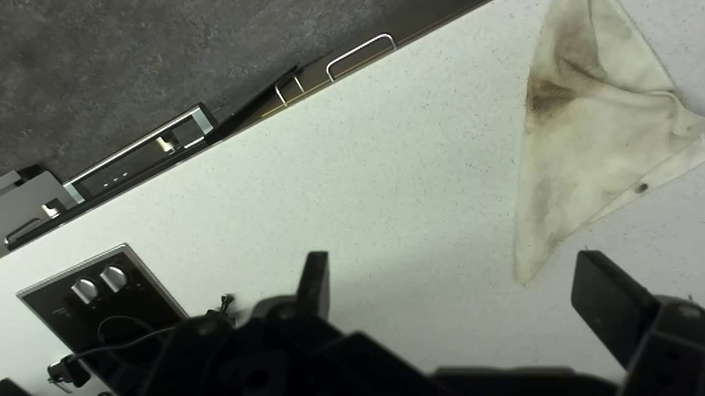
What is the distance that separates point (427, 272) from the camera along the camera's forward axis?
26.92 inches

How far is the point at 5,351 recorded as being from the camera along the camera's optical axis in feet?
3.35

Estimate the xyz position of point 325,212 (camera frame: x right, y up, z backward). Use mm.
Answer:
(-39, -21, -667)

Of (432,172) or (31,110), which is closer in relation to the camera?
(432,172)

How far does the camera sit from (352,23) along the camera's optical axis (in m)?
1.47

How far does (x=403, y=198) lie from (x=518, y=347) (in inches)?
12.69

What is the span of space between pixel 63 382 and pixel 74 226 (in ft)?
1.55

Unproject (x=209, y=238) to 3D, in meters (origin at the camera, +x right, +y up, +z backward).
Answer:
(-0.229, -0.065, -0.735)

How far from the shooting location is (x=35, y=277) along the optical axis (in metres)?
0.87

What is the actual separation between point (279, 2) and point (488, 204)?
1.16m

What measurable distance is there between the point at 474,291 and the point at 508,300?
5.2cm

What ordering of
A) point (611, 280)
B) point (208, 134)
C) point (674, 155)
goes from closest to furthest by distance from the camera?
point (611, 280) < point (674, 155) < point (208, 134)

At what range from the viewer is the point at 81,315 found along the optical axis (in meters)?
0.89

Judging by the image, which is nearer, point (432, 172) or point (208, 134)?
point (432, 172)

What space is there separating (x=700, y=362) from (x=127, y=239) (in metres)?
0.82

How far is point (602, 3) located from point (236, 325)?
0.72 m

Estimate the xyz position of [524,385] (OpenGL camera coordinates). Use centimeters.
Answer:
(3.5, -3.8, -9.1)

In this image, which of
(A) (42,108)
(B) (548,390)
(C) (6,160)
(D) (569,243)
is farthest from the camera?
(C) (6,160)

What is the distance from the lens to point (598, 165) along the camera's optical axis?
1.779ft

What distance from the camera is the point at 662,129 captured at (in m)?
0.51

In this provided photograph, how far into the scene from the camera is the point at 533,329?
694mm

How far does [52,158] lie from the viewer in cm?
200.3

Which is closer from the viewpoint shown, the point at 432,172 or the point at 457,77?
the point at 457,77
